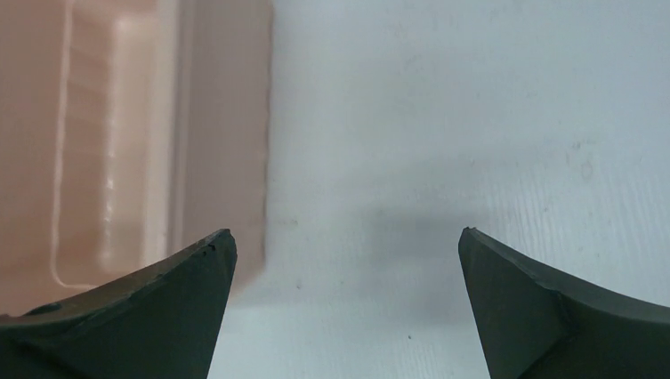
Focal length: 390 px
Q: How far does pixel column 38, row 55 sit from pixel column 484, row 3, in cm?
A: The distance is about 35.5 cm.
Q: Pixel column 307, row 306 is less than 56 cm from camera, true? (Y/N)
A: Y
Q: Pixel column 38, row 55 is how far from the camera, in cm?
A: Approximately 32.2 cm.
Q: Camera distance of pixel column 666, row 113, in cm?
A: The depth is 23.9 cm.
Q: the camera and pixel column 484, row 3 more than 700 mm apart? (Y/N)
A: N
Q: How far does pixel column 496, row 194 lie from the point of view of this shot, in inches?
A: Close to 10.5 in.
